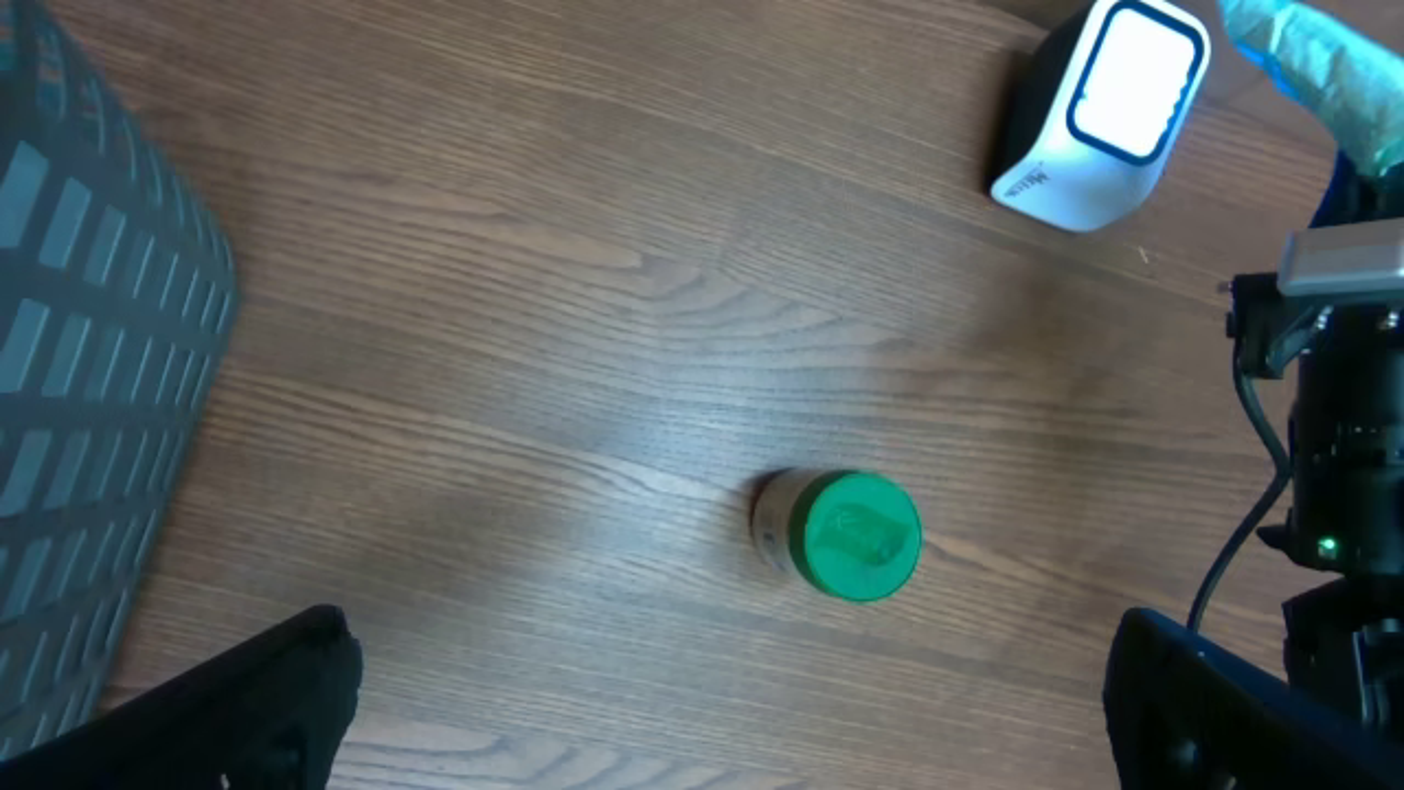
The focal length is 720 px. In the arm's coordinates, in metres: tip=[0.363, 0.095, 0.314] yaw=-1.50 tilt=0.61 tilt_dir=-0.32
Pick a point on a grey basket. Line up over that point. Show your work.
Grey basket: pixel (119, 299)
Spot straight below the gripper: (559, 511)
Gap right in the image ~ -0.156 m
Gap up in the image ~ 0.079 m
Image right, in the arm's axes = (cos(yaw), sin(yaw)) = (cos(-1.50), sin(-1.50)) = (0.071, -0.997)
Image up, in the arm's axes = (-sin(yaw), cos(yaw)) = (0.997, 0.071)
Move = gap right * image right + gap up * image up = -0.156 * (0.071, -0.997) + 0.079 * (0.997, 0.071) = (0.068, 0.161) m
New position = tip + move = (0.363, 0.095) + (0.068, 0.161) = (0.431, 0.256) m
Distance to move = sqrt(0.068**2 + 0.161**2) = 0.175 m
Already lined up (within 0.02 m)? 0.175 >= 0.02, so no
